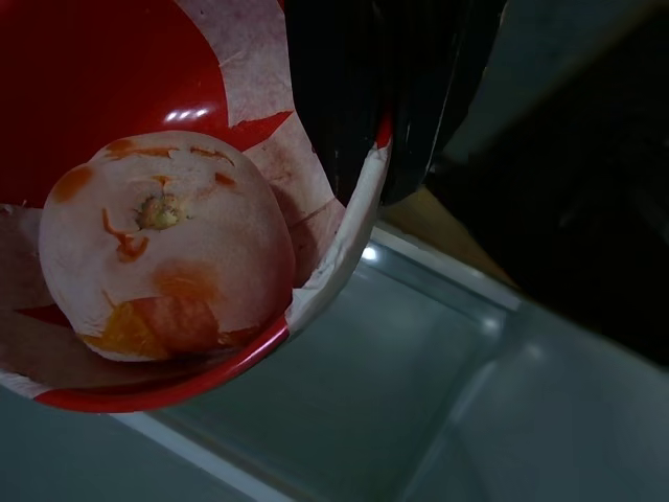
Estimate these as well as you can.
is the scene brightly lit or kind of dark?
pretty dark and dim
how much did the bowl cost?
can't tell from the photo
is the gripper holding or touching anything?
yes, it looks like the dark gripper is at the rim of the red and white bowl.
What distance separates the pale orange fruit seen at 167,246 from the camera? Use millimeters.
92 mm.
